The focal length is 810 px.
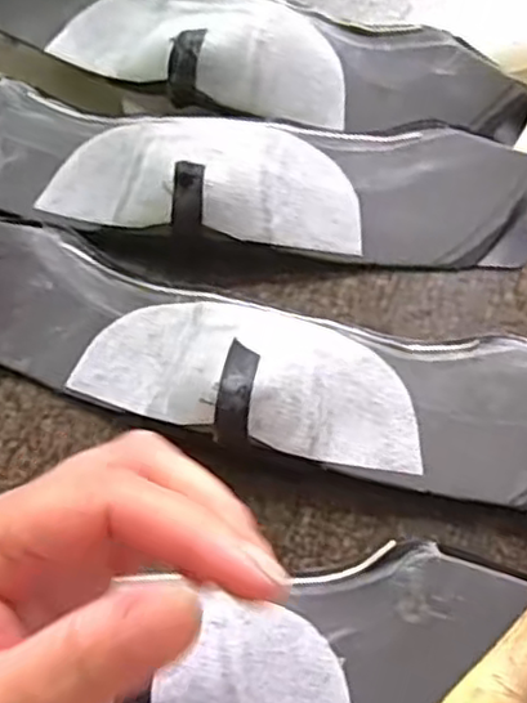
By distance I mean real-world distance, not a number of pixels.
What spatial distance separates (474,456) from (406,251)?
0.104m

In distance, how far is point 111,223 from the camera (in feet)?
1.275

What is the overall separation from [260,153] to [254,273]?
0.056 m

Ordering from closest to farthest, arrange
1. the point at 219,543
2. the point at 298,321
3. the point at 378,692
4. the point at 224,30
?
the point at 219,543 → the point at 378,692 → the point at 298,321 → the point at 224,30

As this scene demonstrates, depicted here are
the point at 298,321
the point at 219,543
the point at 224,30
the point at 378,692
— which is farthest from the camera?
the point at 224,30

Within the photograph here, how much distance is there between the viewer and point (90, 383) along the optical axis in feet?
1.204

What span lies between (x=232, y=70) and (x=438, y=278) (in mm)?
141

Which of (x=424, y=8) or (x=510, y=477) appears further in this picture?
(x=424, y=8)

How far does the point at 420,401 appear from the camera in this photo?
355 mm

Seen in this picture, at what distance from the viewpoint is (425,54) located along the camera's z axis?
0.413 m

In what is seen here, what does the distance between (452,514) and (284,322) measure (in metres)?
0.110

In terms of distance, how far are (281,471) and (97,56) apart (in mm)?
231

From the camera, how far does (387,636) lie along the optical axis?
324 mm

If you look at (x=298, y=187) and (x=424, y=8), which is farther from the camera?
(x=424, y=8)

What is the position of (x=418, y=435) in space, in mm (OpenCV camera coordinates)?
(66, 36, 348)

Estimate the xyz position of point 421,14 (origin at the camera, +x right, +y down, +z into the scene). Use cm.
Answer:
(8.3, -17.6, 43.1)

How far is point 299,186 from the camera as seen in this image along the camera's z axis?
38.6 cm

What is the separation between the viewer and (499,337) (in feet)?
1.195

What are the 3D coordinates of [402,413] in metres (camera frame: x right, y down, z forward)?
(0.060, 0.027, 0.351)

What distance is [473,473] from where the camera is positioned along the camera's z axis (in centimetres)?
34.1

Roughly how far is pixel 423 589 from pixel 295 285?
5.89 inches

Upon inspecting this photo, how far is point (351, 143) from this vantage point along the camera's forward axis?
399 millimetres

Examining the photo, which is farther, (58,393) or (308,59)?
(308,59)
